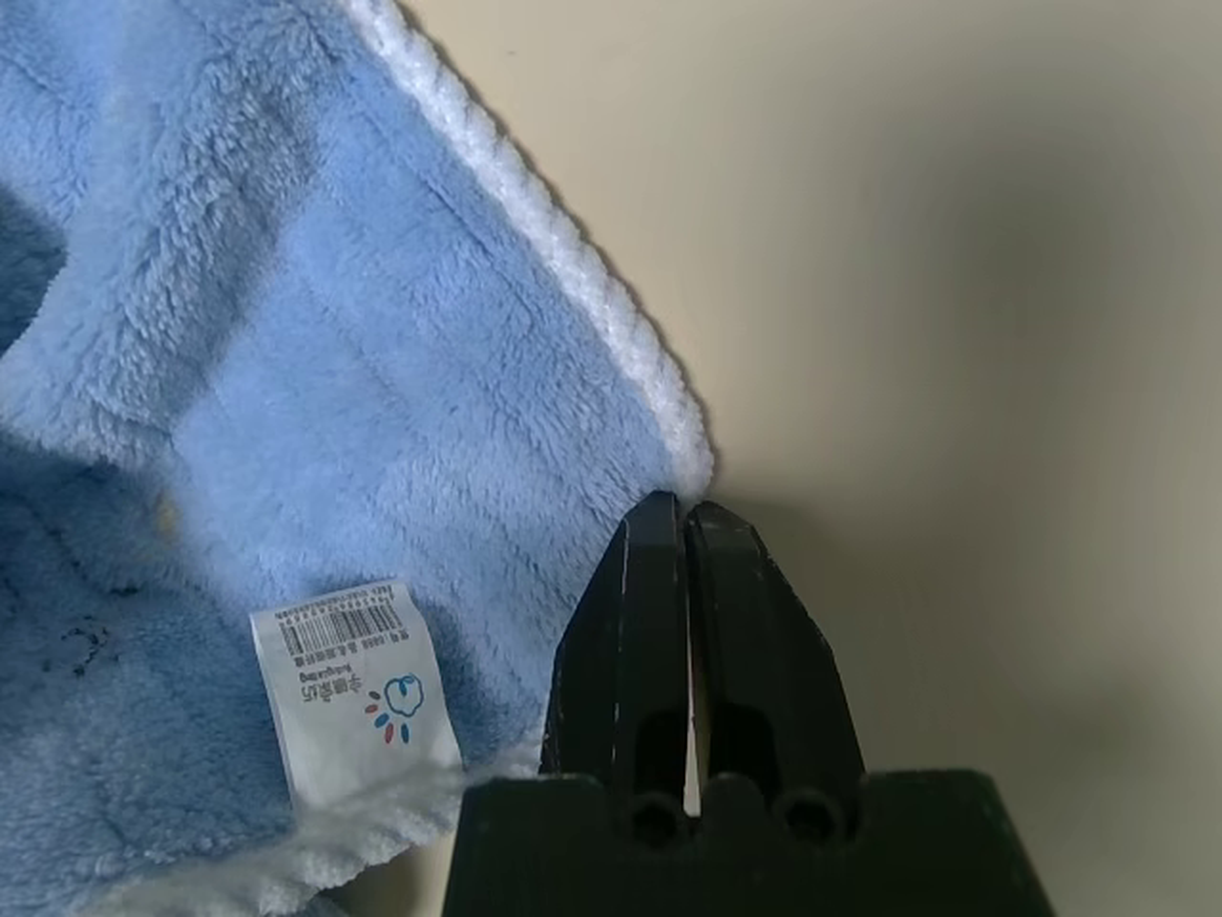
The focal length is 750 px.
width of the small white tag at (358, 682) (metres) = 0.025
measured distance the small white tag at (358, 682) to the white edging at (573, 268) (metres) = 0.071
